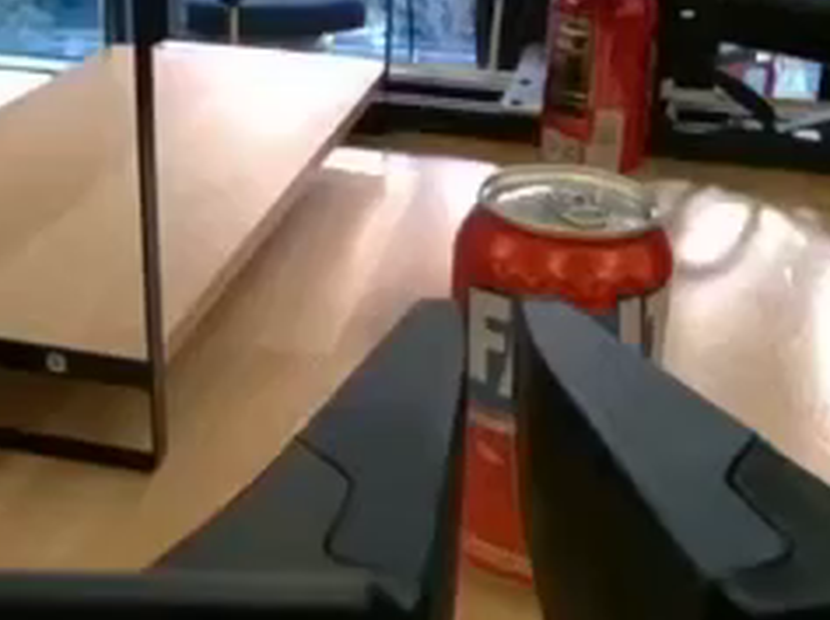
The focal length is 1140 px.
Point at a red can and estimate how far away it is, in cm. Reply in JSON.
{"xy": [600, 64], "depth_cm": 66.2}
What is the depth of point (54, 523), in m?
0.374
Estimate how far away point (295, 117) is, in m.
0.651
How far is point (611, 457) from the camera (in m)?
0.072
